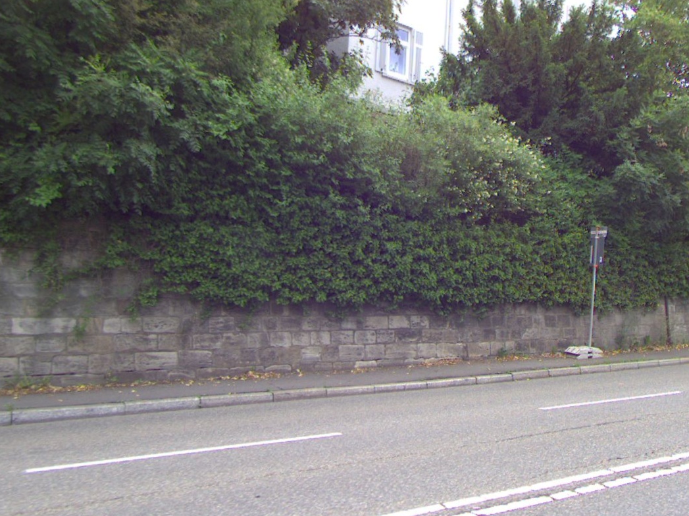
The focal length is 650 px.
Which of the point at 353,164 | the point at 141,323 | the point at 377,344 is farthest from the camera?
the point at 377,344

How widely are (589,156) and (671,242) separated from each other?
343 cm

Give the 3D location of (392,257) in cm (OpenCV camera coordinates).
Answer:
(93, -1, 1243)

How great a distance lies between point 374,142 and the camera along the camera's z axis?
12.2 metres

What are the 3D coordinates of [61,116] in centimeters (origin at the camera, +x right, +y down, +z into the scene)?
(-392, -189, 930)

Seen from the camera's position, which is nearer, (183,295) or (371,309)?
(183,295)

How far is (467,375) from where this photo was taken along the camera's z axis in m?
11.8

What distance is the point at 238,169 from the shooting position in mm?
10940

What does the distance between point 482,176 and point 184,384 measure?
7764 millimetres

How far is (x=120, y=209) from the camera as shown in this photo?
33.0ft

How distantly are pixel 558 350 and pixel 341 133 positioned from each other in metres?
7.37

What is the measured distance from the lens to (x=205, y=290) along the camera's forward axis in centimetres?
1090

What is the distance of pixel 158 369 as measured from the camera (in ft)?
34.9

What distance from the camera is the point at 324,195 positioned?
11774 millimetres

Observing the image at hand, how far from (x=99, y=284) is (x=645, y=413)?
8064mm

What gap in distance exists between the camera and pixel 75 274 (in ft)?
33.5

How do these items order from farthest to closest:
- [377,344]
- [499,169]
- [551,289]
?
[551,289]
[499,169]
[377,344]

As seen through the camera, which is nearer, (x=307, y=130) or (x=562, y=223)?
(x=307, y=130)

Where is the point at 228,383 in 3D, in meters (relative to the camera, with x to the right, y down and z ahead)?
(-1.83, 1.92, 10.35)

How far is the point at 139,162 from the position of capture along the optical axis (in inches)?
372

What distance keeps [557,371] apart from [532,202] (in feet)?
12.3

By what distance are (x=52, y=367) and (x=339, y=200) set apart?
5.34m

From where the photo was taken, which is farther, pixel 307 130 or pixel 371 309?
pixel 371 309
